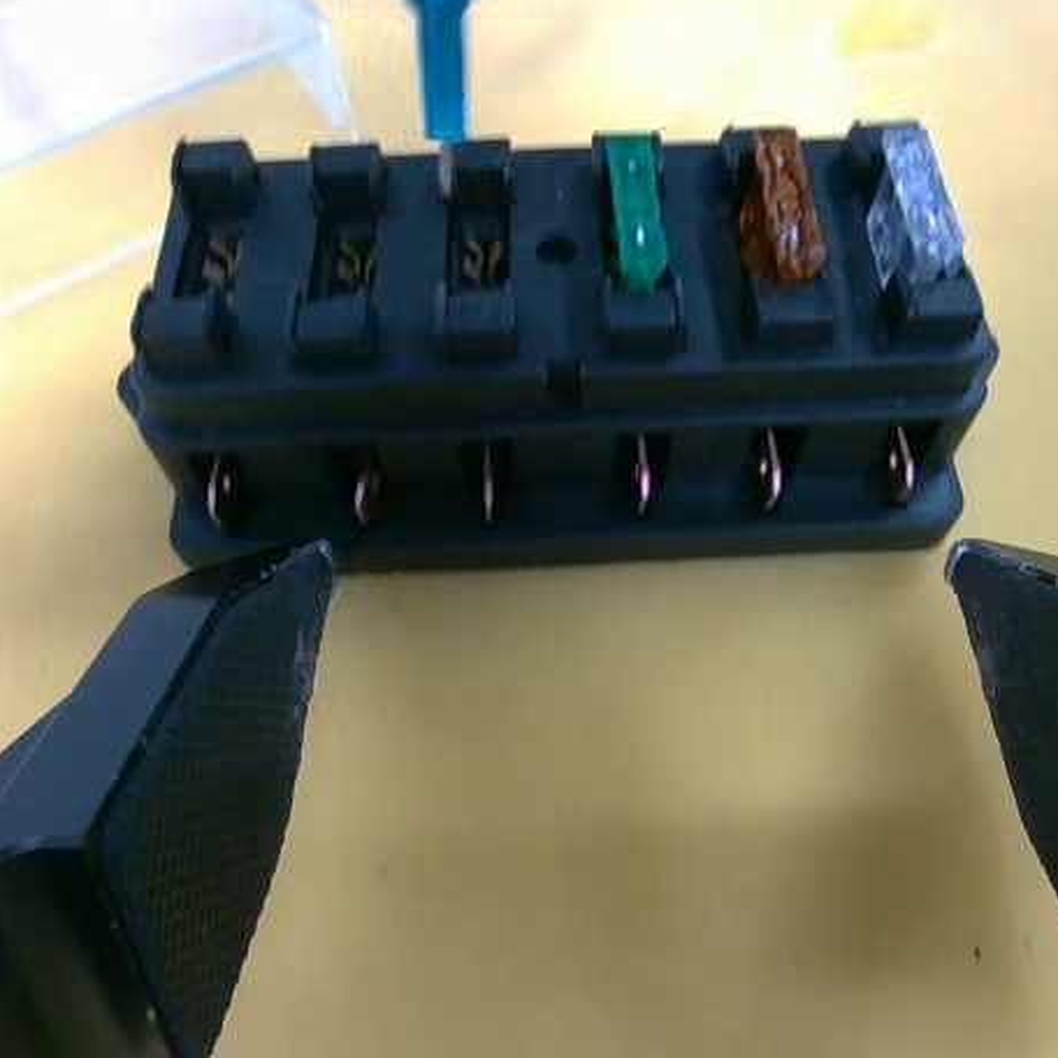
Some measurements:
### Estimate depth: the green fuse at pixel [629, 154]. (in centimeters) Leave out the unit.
10.3

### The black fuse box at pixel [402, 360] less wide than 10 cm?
Yes.

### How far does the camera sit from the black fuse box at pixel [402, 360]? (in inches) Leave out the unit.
3.8

